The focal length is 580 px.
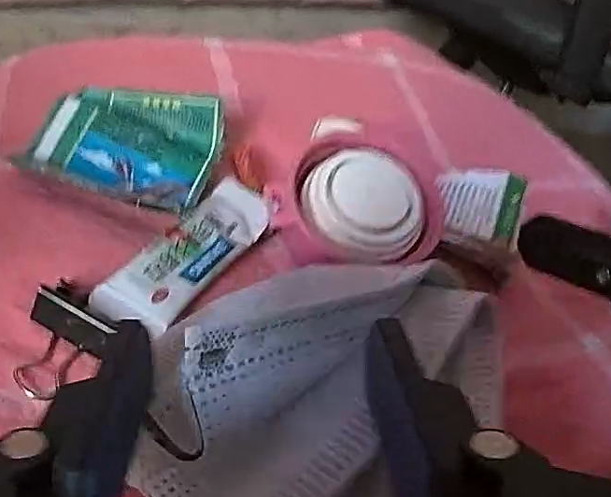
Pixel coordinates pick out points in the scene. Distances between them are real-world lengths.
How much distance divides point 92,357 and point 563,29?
2.294 ft

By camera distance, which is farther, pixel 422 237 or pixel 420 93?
pixel 420 93

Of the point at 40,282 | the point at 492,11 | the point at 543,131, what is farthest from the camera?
the point at 492,11

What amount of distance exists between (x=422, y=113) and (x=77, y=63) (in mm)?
178

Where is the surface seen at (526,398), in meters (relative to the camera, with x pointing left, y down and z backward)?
(-0.071, 0.049, -0.171)

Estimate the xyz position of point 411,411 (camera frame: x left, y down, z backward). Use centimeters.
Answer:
(-1.7, 2.6, -8.9)

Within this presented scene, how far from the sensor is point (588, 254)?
6.09 inches

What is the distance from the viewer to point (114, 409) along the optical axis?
8.6 centimetres

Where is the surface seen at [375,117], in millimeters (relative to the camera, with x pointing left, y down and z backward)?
(-35, -64, -278)

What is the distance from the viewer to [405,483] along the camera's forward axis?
8.4cm

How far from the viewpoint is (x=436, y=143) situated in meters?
0.28

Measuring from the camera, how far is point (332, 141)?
0.20 meters

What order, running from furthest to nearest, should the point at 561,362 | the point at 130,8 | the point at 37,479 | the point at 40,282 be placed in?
the point at 130,8 > the point at 561,362 > the point at 40,282 > the point at 37,479

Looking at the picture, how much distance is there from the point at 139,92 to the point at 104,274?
0.09 metres

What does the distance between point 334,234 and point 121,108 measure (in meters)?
0.10

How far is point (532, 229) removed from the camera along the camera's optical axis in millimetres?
175

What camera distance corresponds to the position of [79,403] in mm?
85

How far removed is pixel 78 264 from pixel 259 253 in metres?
0.06

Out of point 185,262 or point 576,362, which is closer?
point 185,262

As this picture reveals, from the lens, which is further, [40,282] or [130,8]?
[130,8]

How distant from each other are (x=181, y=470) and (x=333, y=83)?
8.83 inches

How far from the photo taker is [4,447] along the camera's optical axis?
0.07m

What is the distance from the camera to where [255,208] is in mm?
199
